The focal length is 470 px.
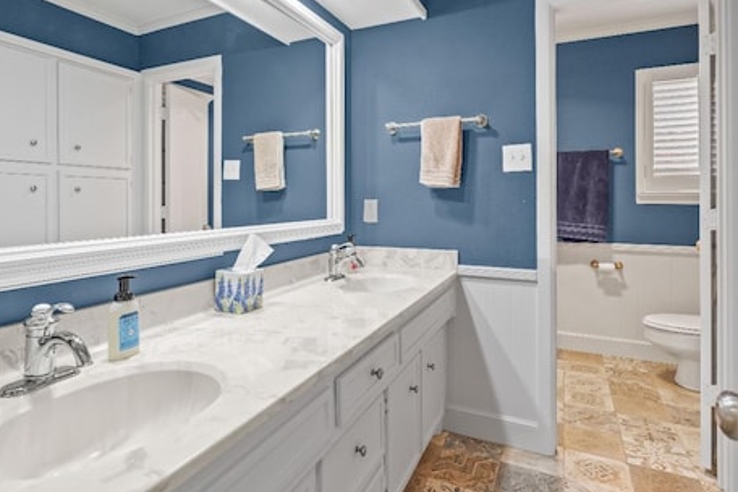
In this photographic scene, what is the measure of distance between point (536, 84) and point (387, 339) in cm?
135

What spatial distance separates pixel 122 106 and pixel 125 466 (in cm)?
92

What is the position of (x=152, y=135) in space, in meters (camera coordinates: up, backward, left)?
(0.32, -1.31, 0.63)

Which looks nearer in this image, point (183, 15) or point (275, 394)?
point (275, 394)

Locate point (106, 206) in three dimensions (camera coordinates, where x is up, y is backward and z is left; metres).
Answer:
(0.10, -1.19, 0.69)

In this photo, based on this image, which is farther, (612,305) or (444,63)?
(612,305)

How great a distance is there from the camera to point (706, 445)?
214cm

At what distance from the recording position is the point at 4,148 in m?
0.94

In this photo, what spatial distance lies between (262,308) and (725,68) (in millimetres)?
1939

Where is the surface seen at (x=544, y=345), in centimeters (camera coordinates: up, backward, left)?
(-44, -220, -78)

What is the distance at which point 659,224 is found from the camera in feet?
10.9

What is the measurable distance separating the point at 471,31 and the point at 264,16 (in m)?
1.00

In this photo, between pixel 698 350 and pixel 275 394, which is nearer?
pixel 275 394

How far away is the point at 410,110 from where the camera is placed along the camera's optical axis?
2.35 metres

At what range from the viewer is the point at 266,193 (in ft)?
6.26

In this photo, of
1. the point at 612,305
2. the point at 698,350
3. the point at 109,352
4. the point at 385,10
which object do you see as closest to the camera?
the point at 109,352

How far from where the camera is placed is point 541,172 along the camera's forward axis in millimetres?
2123

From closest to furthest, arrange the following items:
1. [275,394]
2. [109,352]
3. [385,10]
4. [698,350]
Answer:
[275,394]
[109,352]
[385,10]
[698,350]

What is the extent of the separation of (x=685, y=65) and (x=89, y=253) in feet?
12.0

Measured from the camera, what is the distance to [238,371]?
3.36 ft

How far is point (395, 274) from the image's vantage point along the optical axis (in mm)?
2318

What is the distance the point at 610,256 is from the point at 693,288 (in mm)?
504

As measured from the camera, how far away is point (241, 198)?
176cm
